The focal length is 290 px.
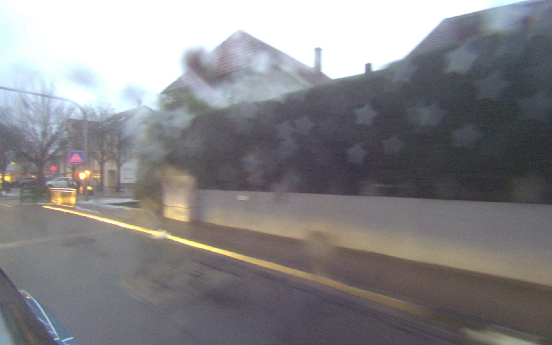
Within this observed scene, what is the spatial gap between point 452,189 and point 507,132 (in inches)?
37.5

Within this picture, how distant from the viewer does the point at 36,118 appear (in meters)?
21.4

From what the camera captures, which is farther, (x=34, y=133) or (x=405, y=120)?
(x=34, y=133)

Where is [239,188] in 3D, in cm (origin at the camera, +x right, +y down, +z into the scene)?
(-84, 42, 753)

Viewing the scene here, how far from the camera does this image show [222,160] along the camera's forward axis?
7674 mm

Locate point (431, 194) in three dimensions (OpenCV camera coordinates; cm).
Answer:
(243, 34, 435)

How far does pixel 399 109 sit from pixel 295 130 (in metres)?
2.10

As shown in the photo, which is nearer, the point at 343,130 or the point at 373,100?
the point at 373,100

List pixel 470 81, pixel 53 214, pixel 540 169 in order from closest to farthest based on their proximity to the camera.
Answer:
pixel 540 169 < pixel 470 81 < pixel 53 214

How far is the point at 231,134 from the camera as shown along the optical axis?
7.27m

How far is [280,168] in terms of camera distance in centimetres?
641

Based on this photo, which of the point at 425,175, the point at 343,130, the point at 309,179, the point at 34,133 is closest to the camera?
the point at 425,175

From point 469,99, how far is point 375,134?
1.38 m

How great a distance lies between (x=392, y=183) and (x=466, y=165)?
44.7 inches

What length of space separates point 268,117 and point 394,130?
2800 mm

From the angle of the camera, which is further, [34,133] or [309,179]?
[34,133]

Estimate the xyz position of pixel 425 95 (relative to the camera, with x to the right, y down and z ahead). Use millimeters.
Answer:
(2229, -1072, 4157)

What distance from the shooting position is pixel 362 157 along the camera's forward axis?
5.07 m

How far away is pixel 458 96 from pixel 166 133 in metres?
8.49

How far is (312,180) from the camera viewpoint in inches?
230

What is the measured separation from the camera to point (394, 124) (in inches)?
181

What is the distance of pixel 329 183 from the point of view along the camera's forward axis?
5.56 m

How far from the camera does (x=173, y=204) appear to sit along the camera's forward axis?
923 cm
